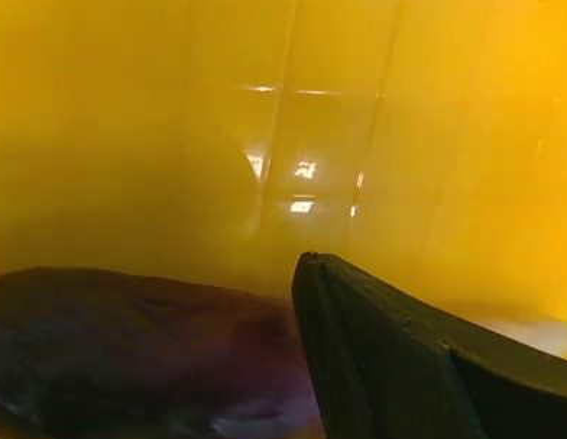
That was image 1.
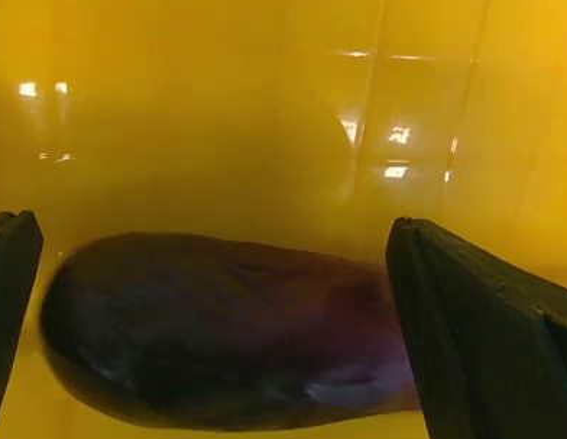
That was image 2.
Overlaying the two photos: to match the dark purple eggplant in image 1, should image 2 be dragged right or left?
left
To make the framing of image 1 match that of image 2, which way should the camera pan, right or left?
left
